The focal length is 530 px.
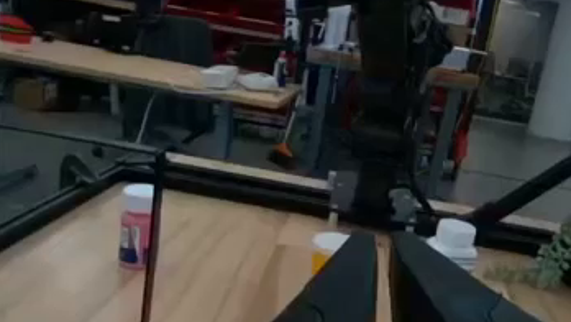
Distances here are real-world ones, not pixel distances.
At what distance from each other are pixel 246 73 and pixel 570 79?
3873 millimetres

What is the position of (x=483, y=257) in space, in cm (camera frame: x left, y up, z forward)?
(-26.8, -13.0, 69.5)

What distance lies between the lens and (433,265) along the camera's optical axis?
8.5cm

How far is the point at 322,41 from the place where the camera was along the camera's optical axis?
2.46 metres

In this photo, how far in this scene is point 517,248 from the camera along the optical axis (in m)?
0.73

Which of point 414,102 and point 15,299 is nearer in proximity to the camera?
point 15,299

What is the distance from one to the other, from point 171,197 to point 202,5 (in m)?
3.93

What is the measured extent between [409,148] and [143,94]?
9.610ft

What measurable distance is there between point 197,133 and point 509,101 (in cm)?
301.4

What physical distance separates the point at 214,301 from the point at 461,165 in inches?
167.69

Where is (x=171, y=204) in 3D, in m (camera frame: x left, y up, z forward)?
(0.149, -0.058, 0.727)

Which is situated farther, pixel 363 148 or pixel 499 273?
pixel 363 148

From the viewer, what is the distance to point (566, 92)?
16.294ft

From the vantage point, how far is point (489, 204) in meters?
0.73

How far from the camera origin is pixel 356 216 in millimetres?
746

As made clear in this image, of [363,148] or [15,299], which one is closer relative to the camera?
[15,299]

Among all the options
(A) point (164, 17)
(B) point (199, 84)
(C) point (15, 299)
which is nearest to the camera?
(C) point (15, 299)

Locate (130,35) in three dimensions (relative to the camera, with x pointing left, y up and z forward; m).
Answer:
(0.812, 0.665, 2.921)

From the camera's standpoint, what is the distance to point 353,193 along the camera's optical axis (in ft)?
2.47

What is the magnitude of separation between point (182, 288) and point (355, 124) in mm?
333

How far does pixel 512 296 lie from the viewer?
0.59 meters

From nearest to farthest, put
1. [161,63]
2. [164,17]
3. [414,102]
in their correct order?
[414,102] < [161,63] < [164,17]

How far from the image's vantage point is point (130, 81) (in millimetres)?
2198
